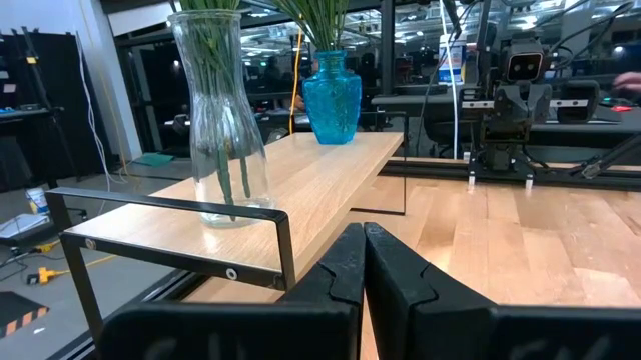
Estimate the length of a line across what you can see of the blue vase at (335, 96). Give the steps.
True span ≈ 8.2 cm
Edges: (304, 99), (360, 95)
Span in pixels = √((360 - 304)² + (99 - 95)²) = 56 px
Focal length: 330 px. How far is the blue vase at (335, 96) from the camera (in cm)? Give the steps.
Distance from the camera = focal length × true span / span in pixels = 330 × 8.2 / 56 = 48.3 cm
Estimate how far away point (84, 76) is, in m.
3.545
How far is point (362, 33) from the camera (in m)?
3.141
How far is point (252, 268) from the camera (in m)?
0.187
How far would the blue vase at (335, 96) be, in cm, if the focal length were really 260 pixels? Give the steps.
Distance from the camera = focal length × true span / span in pixels = 260 × 8.2 / 56 = 38.1 cm
